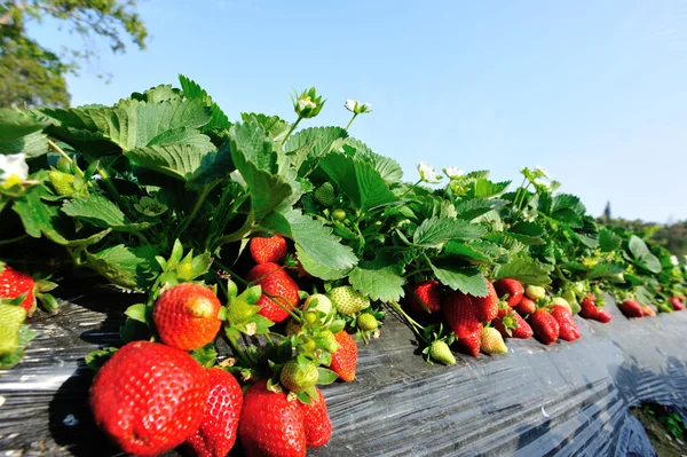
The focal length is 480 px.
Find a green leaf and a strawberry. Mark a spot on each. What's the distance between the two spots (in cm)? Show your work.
Green leaf: at (259, 168), depth ≈ 24.7 cm
Strawberry: at (187, 316), depth ≈ 24.5 cm
Offset across the image ≈ 8.5 cm
Depth offset = 24.7 - 24.5 = 0.2 cm
Distance = √(offset across the image² + depth offset²) = √(8.5² + 0.2²) = 8.5 cm
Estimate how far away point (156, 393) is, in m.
0.229
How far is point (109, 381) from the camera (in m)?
0.230
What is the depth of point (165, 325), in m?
0.248
